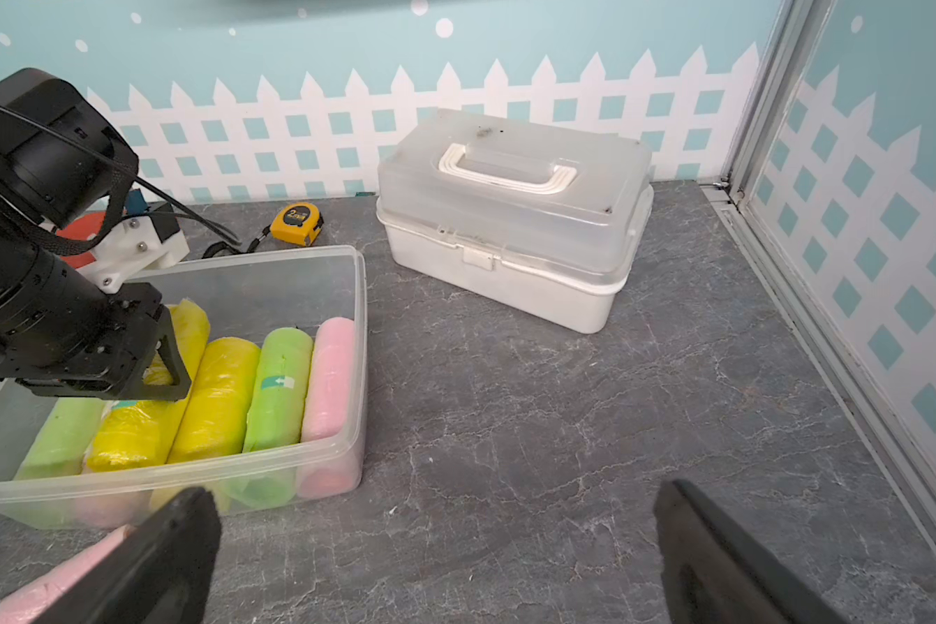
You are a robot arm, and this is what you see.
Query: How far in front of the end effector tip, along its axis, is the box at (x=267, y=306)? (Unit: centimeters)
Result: about 35.3 cm
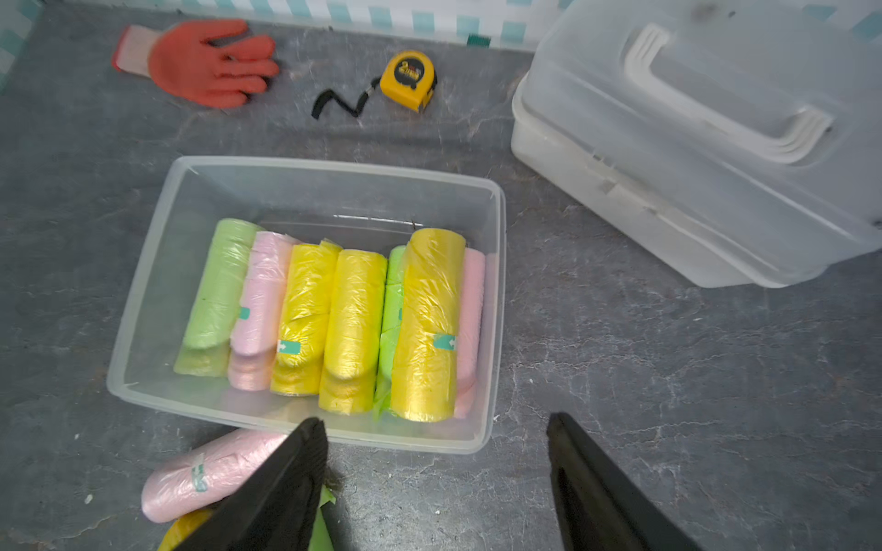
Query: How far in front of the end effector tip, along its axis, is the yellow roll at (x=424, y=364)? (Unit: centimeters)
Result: about 10.8 cm
